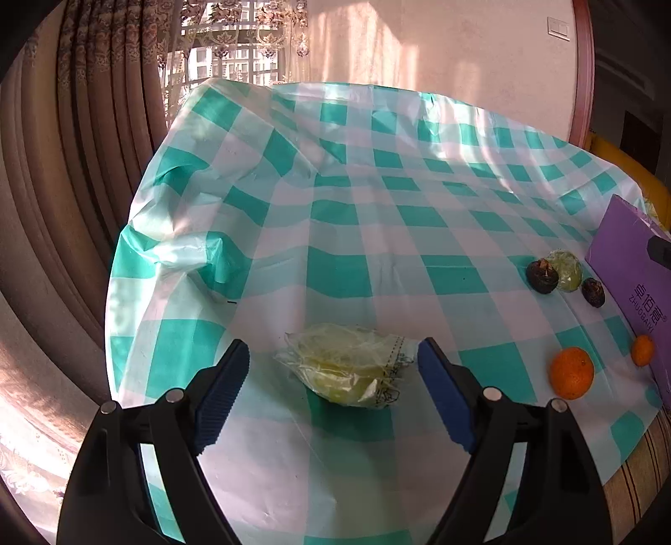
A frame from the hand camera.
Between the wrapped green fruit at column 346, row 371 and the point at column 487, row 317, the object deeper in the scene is the point at column 487, row 317.
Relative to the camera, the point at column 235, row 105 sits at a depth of 27.0cm.
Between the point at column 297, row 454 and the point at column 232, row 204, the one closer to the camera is the point at column 297, row 454.
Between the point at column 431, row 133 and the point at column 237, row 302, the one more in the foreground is the point at column 237, row 302.
